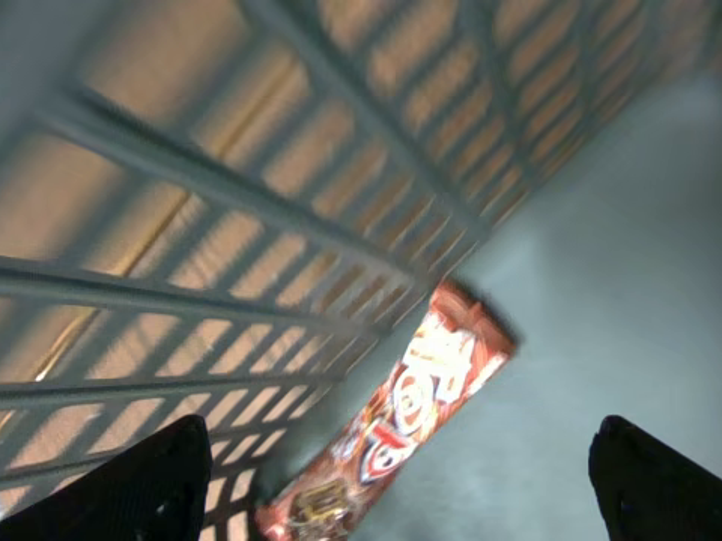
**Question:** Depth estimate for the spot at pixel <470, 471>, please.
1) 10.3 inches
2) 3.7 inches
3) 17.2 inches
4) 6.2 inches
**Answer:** 1

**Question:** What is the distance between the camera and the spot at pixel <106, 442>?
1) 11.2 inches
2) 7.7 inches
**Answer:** 2

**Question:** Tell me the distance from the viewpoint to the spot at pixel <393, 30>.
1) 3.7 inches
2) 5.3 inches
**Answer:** 2

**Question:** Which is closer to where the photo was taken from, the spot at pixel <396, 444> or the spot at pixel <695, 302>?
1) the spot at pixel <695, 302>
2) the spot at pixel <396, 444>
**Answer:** 1

